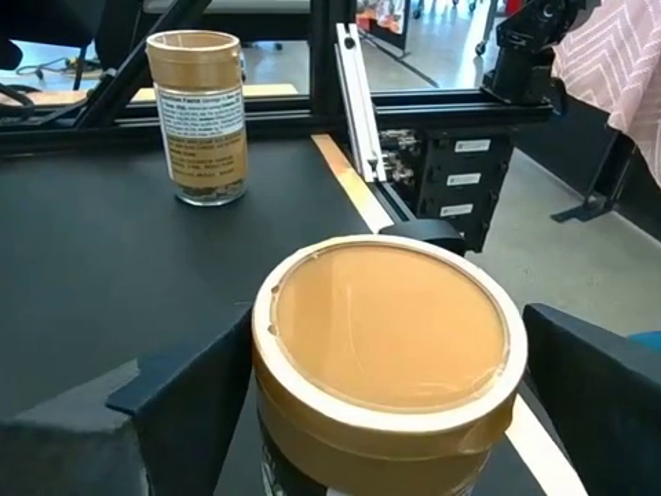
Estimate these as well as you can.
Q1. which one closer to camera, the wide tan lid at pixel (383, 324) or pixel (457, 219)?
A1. The wide tan lid at pixel (383, 324)

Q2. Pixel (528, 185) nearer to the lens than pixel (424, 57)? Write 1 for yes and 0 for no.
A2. 1

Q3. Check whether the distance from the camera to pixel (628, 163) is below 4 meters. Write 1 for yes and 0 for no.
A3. 1

